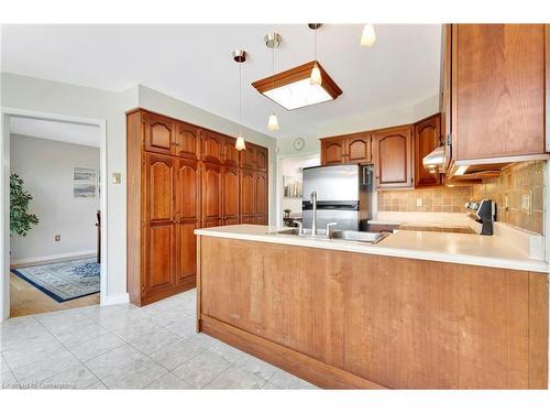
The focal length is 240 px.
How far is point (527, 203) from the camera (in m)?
1.191
